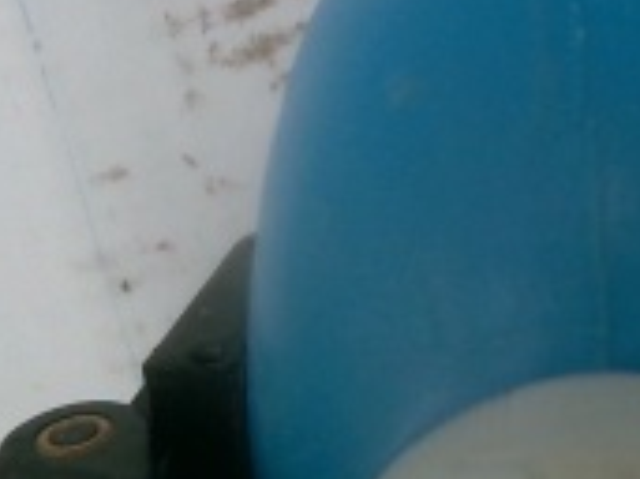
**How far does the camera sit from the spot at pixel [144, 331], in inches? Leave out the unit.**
9.4

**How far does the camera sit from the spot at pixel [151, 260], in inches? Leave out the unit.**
9.2

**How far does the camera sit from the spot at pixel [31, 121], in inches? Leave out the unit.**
9.2

